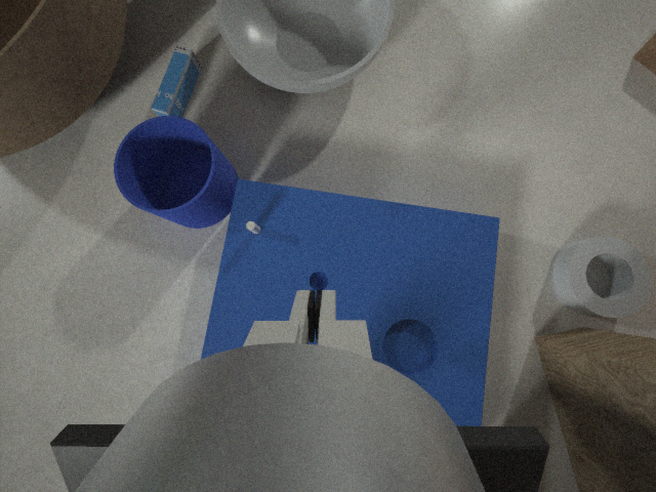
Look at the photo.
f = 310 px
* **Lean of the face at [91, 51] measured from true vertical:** 16 deg
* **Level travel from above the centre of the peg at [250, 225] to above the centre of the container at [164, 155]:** 0.068 m
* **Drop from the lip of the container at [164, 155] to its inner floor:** 0.044 m
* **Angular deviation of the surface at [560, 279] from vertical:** 0 deg
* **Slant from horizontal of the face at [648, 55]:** 90 deg
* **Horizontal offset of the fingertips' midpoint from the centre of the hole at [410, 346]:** 0.063 m
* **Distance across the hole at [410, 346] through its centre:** 0.035 m
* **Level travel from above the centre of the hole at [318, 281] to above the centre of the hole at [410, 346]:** 0.072 m
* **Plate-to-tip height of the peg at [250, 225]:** 0.015 m
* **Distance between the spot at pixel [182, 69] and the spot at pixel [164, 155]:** 0.069 m
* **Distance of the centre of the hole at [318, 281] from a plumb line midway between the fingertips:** 0.013 m
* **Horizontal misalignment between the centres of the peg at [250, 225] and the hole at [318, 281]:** 0.054 m
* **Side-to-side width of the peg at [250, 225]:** 0.006 m
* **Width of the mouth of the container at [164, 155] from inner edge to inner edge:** 0.060 m
